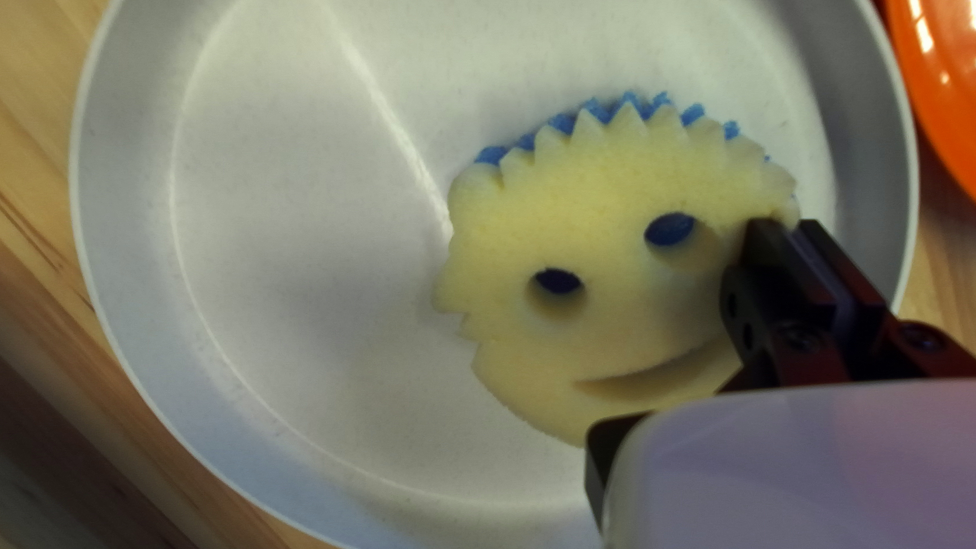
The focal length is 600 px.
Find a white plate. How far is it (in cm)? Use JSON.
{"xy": [306, 76], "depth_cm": 17.9}
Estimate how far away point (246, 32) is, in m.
0.173
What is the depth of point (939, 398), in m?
0.077
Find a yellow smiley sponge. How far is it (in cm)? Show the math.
Location: (599, 218)
Opposite edges: (460, 331), (794, 186)
Size in pixels = sqrt((794 - 460)^2 + (331 - 186)^2) = 364 px
Physical size ≈ 9.7 cm
Distance = focal length * physical size / size in pixels = 600 * 9.7 / 364 = 16.0 cm
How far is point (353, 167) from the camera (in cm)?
19.1
